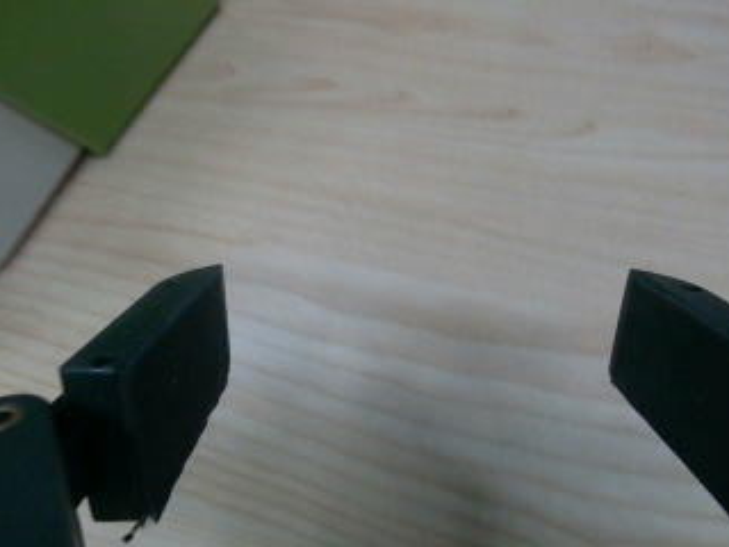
Query: How far back from the lens is the green lid near [71, 55]? (Unit: cm) Leave out the unit.
Result: 17.9
Query: What's the depth of the spot at pixel [338, 311] in this frame? (Unit: cm) Leave out the unit.
Result: 16.6
Query: Give the 3D distance separating the green lid near [71, 55] and the spot at pixel [338, 311]. (Unit: cm) Leave out the unit.
Result: 13.4
Query: what depth is the spot at pixel [470, 256] at
(Unit: cm) Leave out the unit.
Result: 17.7
Query: Measure the straight-line distance from the spot at pixel [46, 267] to the spot at pixel [10, 35]. (Unit: cm) Leave out the unit.
Result: 7.6
Query: Range to the spot at pixel [607, 74]? (Unit: cm) Leave out the unit.
Result: 23.2
Query: Depth reading at the spot at pixel [431, 286]? (Unit: cm) Leave out the unit.
Result: 17.1
Query: Which one is farther, camera-wise: the spot at pixel [370, 103] or the spot at pixel [46, 267]?
Result: spot at pixel [370, 103]
